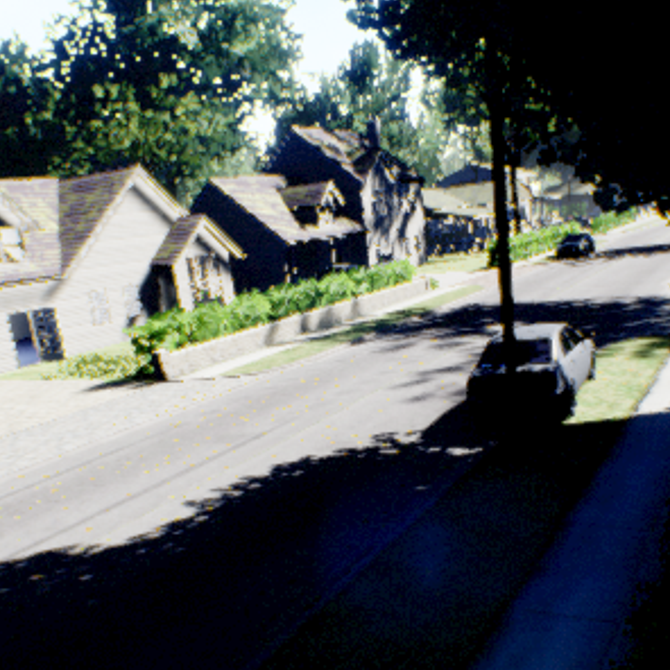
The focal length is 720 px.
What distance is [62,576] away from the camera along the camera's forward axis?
974 cm

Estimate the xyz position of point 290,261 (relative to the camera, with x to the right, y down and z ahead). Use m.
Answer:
(-2.90, -4.83, 50.85)

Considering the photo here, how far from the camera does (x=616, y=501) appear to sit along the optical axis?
31.5 ft

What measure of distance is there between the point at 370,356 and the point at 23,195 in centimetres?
2105

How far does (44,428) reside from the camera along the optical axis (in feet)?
61.2

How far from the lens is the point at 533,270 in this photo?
45691 millimetres

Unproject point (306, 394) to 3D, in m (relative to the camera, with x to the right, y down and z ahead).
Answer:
(-0.70, 1.61, 18.86)

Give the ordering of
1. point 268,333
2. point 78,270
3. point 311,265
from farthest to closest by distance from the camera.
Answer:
point 311,265 → point 78,270 → point 268,333

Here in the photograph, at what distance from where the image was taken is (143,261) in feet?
118

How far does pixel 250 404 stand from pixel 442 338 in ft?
29.1

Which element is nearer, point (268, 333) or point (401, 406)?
point (401, 406)

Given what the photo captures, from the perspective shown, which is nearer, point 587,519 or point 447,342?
point 587,519

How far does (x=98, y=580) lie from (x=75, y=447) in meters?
7.50

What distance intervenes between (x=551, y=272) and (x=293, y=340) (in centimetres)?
2117

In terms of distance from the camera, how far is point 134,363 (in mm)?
27810

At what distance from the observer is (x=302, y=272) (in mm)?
51865

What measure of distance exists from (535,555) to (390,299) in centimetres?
2802

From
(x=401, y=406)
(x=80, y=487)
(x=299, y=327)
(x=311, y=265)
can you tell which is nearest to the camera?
(x=80, y=487)

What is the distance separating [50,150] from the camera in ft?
253

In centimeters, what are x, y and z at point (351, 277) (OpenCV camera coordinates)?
(89, -261, 3503)

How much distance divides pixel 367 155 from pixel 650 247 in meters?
21.8

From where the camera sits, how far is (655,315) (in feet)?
79.1

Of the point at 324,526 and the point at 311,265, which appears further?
the point at 311,265
